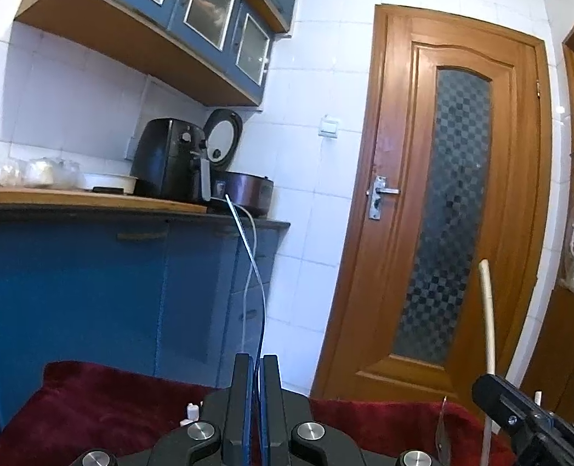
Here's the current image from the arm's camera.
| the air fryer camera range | 1.0m |
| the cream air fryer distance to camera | not found |
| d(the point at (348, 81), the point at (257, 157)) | 0.6m |
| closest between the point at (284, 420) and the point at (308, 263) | the point at (284, 420) |
